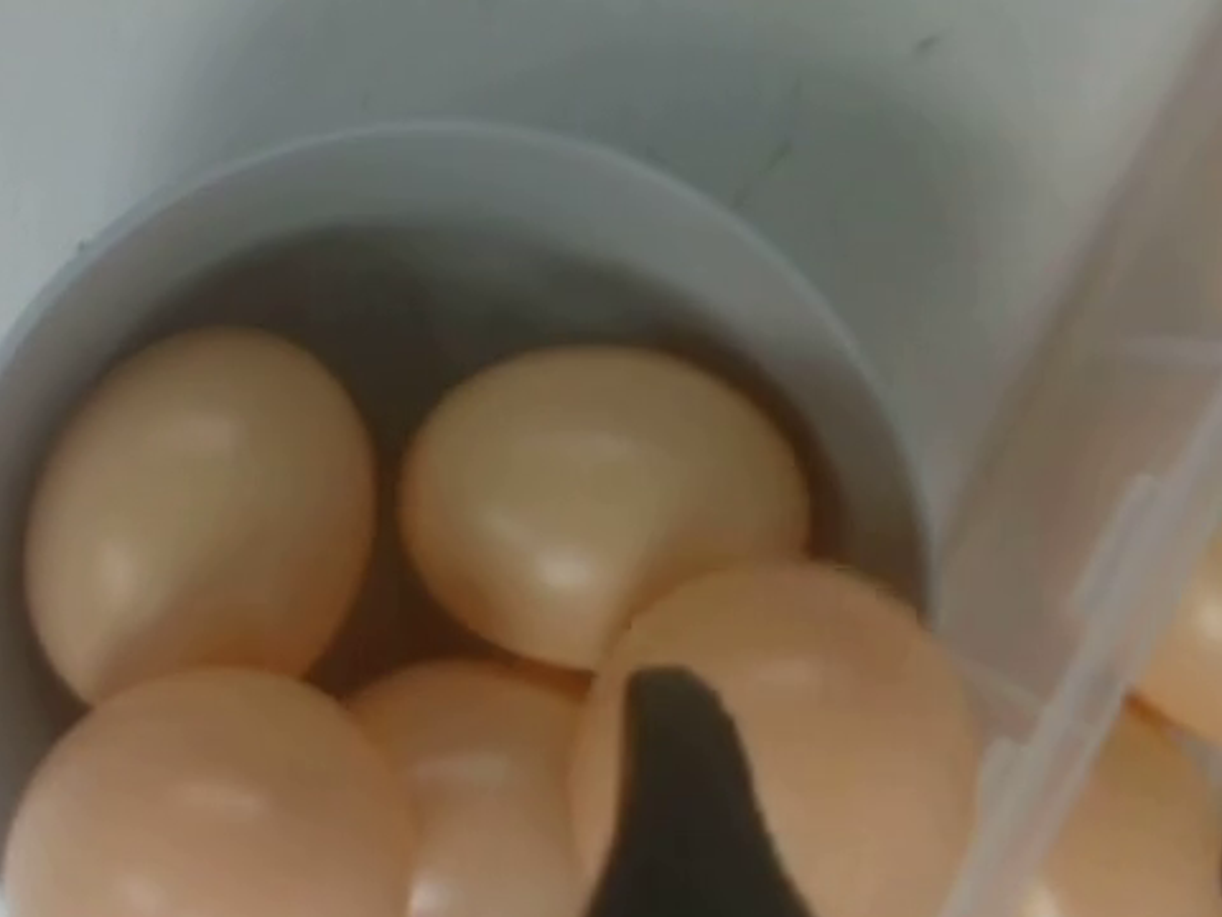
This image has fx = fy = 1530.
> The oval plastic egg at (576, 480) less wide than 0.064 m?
Yes
